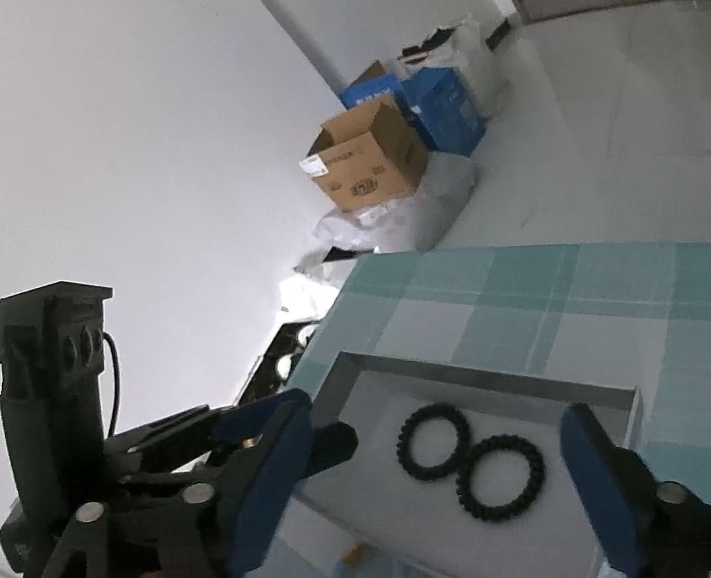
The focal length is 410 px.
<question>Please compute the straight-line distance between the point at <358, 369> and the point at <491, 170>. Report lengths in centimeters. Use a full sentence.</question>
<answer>A straight line from the point at <358, 369> to the point at <491, 170> would be 104.2cm long.</answer>
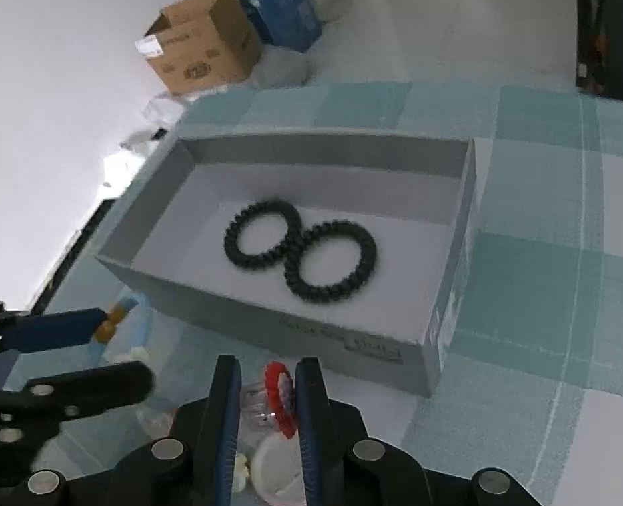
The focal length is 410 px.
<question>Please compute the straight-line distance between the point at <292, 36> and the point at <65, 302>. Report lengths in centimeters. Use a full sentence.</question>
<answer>A straight line from the point at <292, 36> to the point at <65, 302> would be 116.7cm long.</answer>
